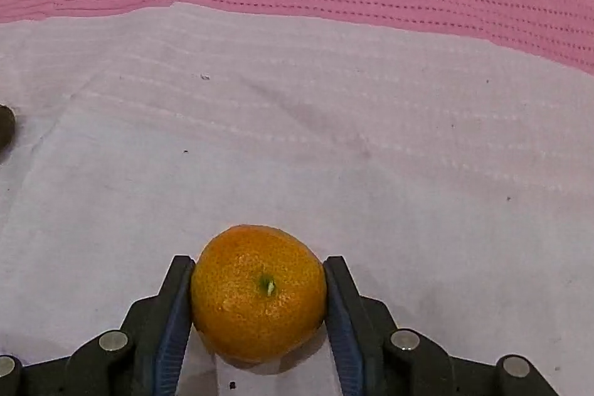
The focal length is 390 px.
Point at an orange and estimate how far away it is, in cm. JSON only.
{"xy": [258, 287], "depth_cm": 9.7}
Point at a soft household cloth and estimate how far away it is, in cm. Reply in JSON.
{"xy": [509, 157], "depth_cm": 15.5}
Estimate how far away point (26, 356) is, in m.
0.114
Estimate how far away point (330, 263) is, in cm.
11.3
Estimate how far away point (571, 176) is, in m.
0.143
